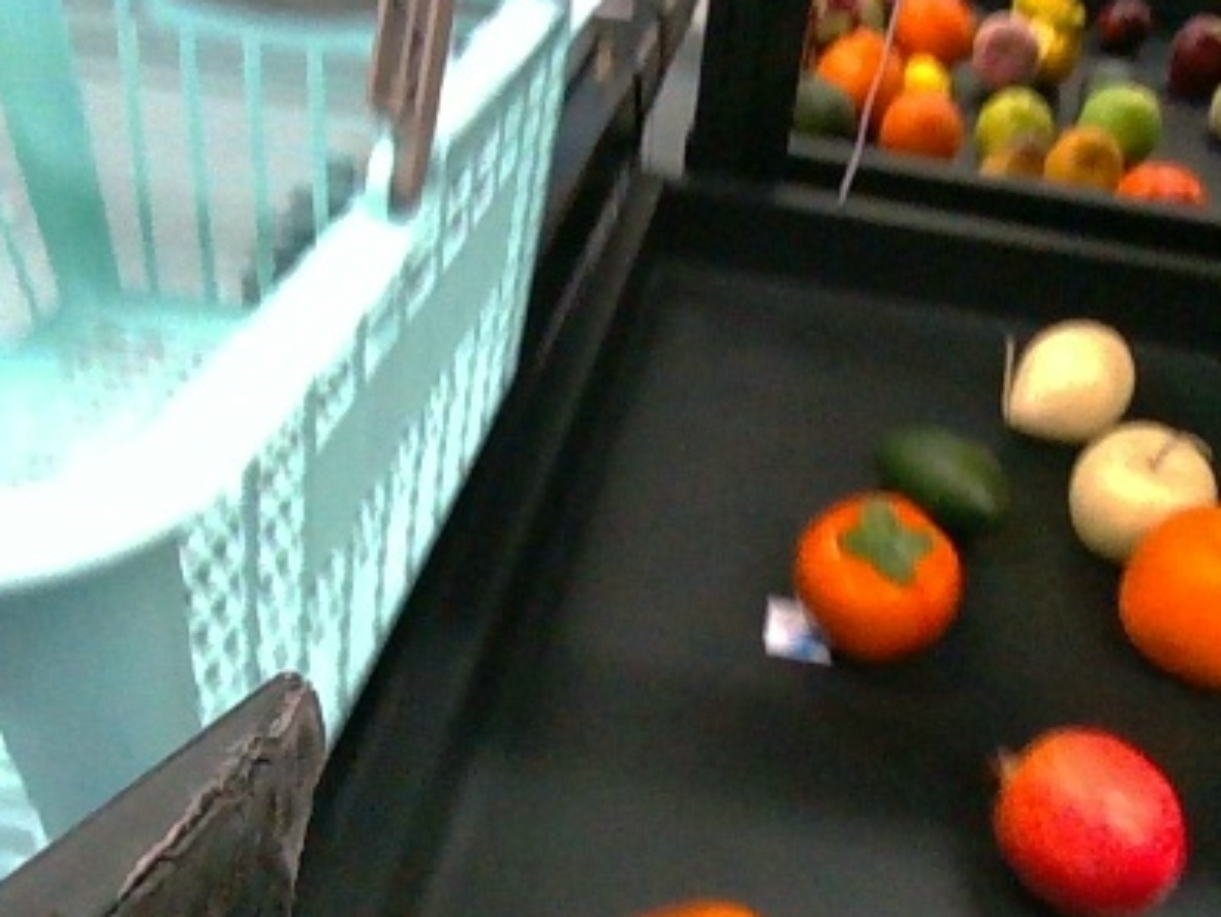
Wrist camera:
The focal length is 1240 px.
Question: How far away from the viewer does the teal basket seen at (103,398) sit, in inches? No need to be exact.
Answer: 19 inches

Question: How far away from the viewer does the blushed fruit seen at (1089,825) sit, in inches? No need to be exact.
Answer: 20 inches

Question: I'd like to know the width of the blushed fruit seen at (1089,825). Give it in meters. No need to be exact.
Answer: 0.08 meters

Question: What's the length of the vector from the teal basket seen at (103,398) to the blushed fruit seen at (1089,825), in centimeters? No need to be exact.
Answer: 43 centimeters

